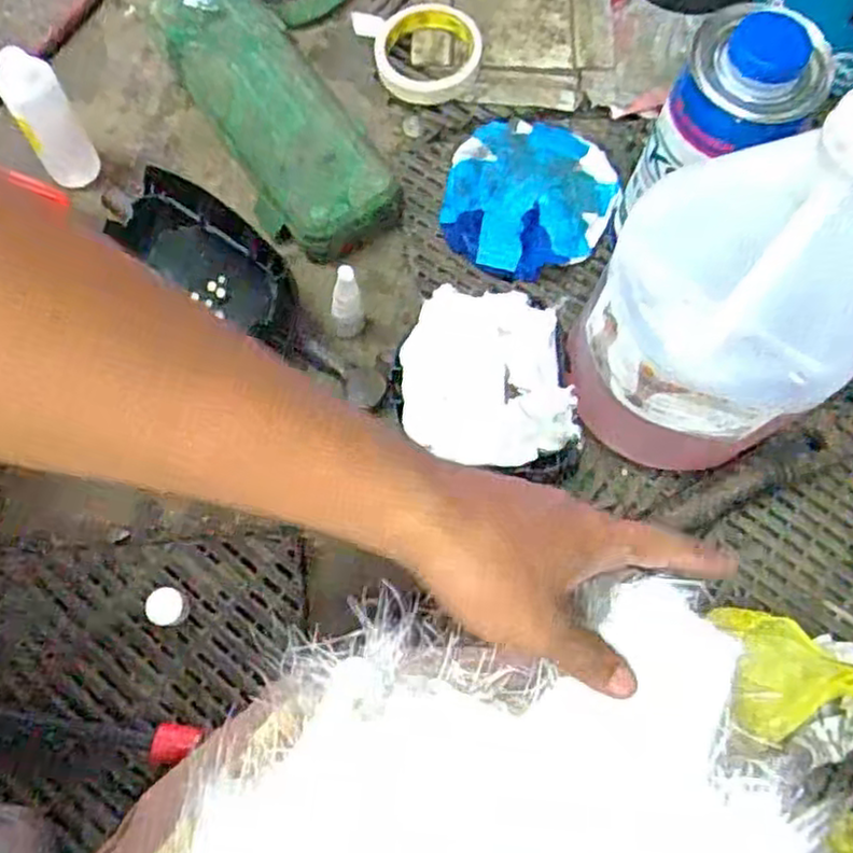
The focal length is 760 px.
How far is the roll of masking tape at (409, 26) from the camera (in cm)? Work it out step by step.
Opposite edges: (354, 31), (480, 32)
Real span: about 11.4 cm
Span in pixels = sqrt((480 - 354)^2 + (32 - 31)^2) = 126 px
Distance from the camera = focal length * real span / span in pixels = 760 * 11.4 / 126 = 68.8 cm
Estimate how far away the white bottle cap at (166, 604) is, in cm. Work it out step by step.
Opposite edges: (143, 607), (188, 607)
Real span: about 3.1 cm
Span in pixels = 188 - 143 = 45 px
Distance from the camera = focal length * real span / span in pixels = 760 * 3.1 / 45 = 52.4 cm
